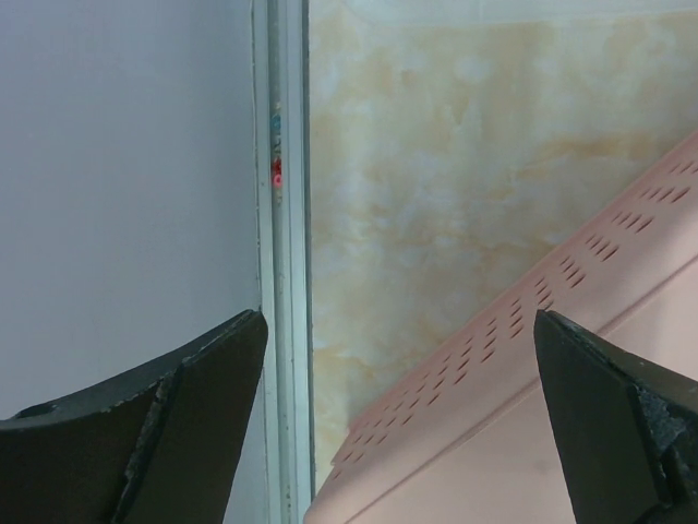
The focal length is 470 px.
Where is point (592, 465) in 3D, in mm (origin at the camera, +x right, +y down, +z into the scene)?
(54, 45, 99)

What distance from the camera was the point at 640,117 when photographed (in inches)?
7.94

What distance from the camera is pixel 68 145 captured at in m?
0.198

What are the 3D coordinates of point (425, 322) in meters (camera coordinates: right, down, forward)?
(0.042, 0.033, 0.251)

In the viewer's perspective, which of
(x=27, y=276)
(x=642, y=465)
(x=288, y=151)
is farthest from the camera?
(x=288, y=151)

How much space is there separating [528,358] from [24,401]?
18.3 centimetres

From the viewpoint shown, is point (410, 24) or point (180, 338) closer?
point (410, 24)

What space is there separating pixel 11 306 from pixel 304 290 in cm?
14.1

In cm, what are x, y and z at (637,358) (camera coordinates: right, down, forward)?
(6.2, 2.1, 9.5)

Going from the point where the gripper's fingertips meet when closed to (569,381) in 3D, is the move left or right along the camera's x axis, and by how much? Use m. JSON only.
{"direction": "right", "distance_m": 0.039}

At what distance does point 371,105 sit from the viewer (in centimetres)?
24.7

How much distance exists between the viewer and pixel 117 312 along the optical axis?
22.3 cm

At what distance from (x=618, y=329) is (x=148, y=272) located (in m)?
0.207

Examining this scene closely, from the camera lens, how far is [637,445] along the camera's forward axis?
7.9 centimetres

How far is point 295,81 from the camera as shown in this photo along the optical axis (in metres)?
0.277

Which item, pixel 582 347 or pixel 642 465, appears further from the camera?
pixel 582 347

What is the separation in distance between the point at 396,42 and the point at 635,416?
21.3 cm

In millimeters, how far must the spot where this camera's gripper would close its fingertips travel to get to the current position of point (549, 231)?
116

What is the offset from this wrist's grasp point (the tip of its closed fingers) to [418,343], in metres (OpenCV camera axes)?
(0.022, 0.025, 0.106)

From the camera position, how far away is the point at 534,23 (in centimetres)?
21.3

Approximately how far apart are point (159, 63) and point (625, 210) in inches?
8.91

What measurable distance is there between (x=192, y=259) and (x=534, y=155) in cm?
18.7

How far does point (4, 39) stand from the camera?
0.175 m

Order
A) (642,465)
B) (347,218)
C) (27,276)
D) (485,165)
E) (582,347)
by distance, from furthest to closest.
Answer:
(347,218) > (485,165) > (27,276) > (582,347) > (642,465)

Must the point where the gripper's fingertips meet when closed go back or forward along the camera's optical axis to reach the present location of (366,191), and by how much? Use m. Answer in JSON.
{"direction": "forward", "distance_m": 0.106}

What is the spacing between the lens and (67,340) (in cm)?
20.1

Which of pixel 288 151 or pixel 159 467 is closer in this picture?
pixel 159 467
